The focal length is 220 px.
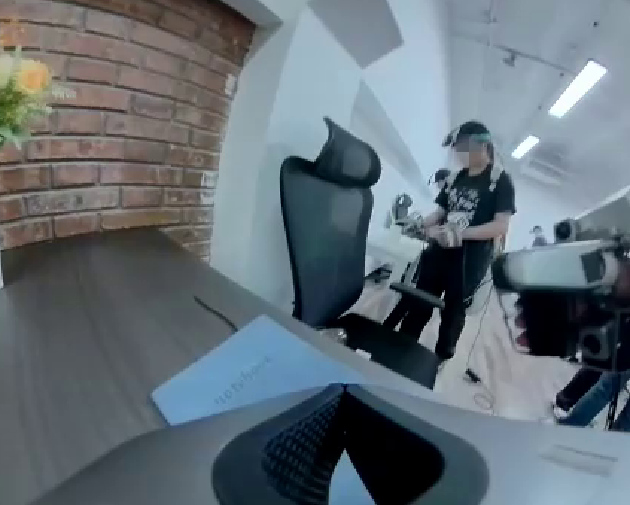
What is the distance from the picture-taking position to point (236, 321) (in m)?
0.313

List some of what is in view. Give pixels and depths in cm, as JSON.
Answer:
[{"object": "notebook", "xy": [242, 373], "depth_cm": 21.8}, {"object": "chair", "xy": [329, 243], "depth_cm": 72.3}]

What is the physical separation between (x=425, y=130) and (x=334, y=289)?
2.102 m

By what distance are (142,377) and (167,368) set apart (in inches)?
1.12

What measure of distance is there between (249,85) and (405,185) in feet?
8.247

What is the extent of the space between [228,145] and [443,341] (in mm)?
1672

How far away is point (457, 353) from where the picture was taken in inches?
61.72

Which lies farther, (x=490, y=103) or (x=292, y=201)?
(x=490, y=103)

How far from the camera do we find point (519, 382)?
1250mm

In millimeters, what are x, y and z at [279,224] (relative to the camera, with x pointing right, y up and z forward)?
(-118, 94, 745)

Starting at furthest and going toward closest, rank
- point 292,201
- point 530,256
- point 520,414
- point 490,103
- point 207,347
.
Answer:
point 490,103 → point 520,414 → point 292,201 → point 207,347 → point 530,256

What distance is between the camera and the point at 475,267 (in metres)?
1.070

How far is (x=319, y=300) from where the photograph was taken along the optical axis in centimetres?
69.5

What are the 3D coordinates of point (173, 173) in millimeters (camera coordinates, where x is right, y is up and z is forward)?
(-408, 233, 599)

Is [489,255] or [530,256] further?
[489,255]

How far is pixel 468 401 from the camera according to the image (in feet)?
3.550

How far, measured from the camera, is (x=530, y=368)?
140.8cm

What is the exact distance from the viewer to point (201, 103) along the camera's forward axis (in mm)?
581
